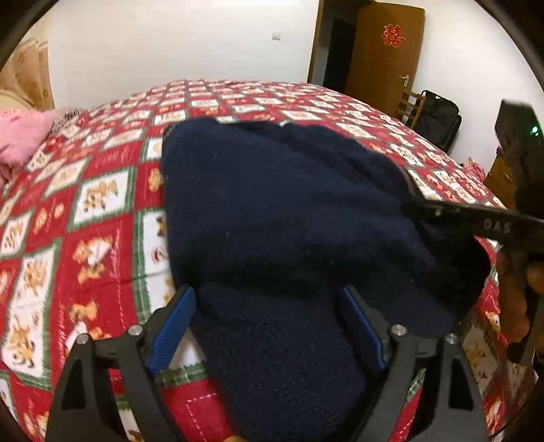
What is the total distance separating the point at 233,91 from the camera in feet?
2.116

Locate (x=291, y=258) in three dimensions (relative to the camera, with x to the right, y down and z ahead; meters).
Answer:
(0.014, 0.014, 0.109)

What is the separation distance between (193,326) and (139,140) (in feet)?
1.069

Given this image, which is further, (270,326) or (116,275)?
(116,275)

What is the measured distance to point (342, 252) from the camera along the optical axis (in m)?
0.115

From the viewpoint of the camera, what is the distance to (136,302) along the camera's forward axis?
0.388ft

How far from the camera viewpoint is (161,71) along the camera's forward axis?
1154 mm

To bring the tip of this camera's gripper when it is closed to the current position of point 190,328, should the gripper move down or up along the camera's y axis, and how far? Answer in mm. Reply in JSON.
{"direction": "down", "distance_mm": 21}

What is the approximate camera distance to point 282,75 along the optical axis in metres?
1.695

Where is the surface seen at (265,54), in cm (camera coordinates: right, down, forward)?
(-0.2, -170.5, 146.3)

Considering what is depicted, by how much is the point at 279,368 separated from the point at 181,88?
3.336 ft

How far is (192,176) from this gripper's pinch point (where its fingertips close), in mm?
90

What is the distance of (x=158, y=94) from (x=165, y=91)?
4.8 cm

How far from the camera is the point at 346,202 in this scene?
0.458 ft

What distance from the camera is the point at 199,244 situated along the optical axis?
108mm

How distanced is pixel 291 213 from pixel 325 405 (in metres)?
0.105

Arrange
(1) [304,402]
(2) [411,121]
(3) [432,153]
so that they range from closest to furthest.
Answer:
(1) [304,402] → (3) [432,153] → (2) [411,121]

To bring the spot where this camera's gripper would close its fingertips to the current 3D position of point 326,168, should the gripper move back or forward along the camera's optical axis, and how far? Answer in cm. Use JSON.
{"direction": "forward", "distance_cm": 4.0}

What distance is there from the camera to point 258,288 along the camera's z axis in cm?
10.8

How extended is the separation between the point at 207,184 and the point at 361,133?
16.26 inches

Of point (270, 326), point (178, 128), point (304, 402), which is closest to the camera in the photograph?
point (304, 402)

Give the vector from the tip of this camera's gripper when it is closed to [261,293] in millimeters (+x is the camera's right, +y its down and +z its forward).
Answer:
(-2, -2, -22)

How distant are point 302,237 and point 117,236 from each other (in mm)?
159

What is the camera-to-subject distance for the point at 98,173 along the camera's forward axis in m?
0.212

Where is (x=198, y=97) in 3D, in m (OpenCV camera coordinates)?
(-0.216, -0.431, 0.541)

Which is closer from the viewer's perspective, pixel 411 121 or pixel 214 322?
pixel 214 322
